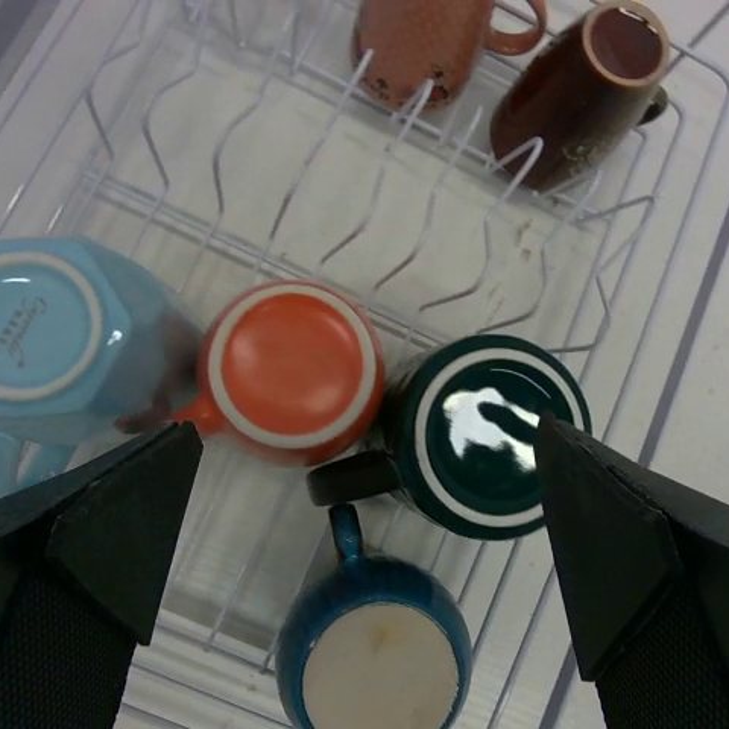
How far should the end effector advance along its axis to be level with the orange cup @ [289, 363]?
5.5cm
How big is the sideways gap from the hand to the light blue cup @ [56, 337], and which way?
left by 9.5cm
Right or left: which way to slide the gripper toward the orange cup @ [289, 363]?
left
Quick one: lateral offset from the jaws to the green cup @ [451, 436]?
right by 3.1cm
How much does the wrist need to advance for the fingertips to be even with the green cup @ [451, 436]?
5.0cm
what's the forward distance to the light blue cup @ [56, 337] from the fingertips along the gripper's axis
4.8cm
